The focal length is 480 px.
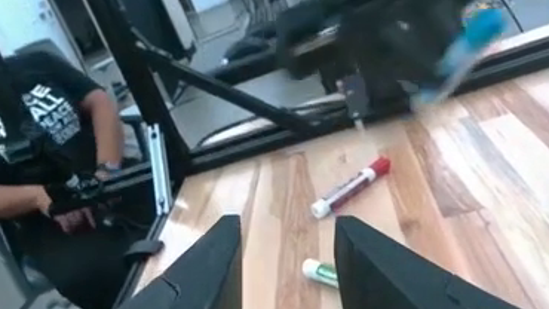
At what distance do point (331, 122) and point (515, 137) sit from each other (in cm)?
27.3

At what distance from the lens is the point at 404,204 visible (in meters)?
0.544

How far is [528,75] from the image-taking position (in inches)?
28.40

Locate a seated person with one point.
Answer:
[68, 115]

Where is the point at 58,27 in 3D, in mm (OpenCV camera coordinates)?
(-1792, -1054, 3856)

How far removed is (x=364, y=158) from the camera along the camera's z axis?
0.670 meters

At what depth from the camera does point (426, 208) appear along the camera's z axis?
52.4cm

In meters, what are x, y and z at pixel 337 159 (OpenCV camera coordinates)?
(0.088, 0.007, 0.694)

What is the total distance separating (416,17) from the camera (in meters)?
0.348

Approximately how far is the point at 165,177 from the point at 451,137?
0.424 m

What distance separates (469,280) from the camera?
417 mm

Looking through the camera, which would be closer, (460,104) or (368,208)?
(368,208)

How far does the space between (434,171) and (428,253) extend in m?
0.147

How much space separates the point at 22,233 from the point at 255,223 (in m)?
0.561

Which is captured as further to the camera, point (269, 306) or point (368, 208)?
point (368, 208)

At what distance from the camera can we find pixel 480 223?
1.558ft

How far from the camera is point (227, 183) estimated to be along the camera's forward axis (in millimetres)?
751

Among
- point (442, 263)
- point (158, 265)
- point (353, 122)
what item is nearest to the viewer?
point (442, 263)
